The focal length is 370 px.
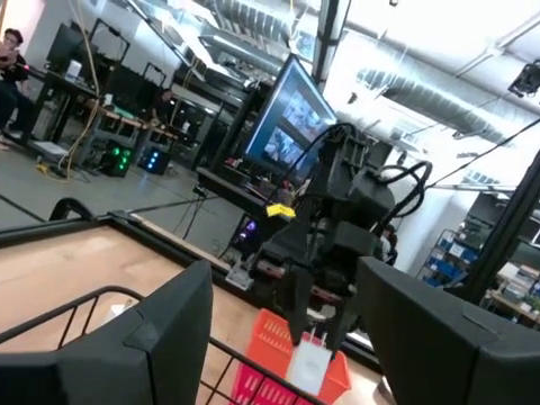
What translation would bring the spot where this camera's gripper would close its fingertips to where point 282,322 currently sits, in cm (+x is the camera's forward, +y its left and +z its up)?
(48.6, -1.7, -17.6)

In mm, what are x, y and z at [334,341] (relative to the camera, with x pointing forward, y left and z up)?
(375, -65, -142)

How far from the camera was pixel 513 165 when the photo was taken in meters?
4.30

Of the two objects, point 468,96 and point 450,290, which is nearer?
point 450,290

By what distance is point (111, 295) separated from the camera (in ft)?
1.65

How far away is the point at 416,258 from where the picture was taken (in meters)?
4.57

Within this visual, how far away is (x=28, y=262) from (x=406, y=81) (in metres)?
4.32

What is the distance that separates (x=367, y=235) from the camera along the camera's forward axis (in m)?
0.42

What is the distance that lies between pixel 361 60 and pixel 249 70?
5.084 ft

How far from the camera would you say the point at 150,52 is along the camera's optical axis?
464.0 centimetres

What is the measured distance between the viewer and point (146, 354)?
5.7 cm

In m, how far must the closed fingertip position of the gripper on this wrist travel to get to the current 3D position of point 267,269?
0.32

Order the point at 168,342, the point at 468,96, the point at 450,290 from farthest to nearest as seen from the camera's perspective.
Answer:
the point at 468,96 → the point at 450,290 → the point at 168,342

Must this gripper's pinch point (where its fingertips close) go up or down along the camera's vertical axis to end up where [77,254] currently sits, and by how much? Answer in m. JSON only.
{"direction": "down", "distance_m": 0.063}

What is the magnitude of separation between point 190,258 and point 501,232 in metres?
0.62

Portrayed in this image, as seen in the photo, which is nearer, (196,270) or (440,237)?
(196,270)

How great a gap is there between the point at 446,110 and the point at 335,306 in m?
4.31

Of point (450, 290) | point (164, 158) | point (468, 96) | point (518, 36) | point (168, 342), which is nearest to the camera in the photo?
point (168, 342)

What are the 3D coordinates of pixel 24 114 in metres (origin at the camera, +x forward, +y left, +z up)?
(3.497, 2.473, 0.889)

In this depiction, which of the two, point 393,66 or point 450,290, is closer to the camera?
point 450,290

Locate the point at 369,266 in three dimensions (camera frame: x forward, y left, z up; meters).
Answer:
(0.099, -0.026, -0.017)

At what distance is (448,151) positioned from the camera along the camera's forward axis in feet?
15.34

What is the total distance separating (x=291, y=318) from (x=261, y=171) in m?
1.24

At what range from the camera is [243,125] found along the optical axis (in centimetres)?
157.8

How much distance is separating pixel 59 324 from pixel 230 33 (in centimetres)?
504.3

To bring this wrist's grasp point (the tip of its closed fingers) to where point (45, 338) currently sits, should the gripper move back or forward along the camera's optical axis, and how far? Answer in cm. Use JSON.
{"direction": "forward", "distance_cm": 24.4}

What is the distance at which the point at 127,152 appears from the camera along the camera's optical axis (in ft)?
14.31
